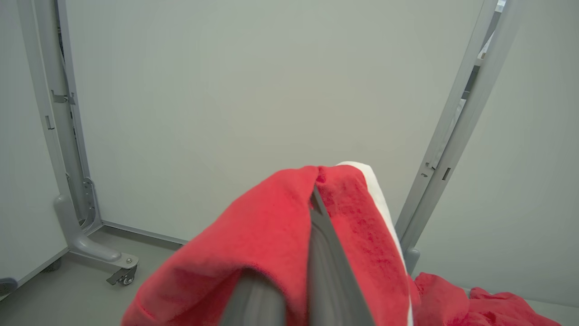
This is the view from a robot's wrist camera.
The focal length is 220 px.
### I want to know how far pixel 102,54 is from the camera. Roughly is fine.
The picture puts pixel 102,54 at a depth of 544 millimeters.

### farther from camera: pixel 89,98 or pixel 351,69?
Between pixel 89,98 and pixel 351,69, the one lying at greater depth is pixel 89,98.

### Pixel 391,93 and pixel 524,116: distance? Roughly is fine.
A string stretched from pixel 391,93 to pixel 524,116 would measure 301 millimeters.

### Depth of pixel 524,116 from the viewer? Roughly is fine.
Measured from the camera, pixel 524,116 is 478 millimeters away.

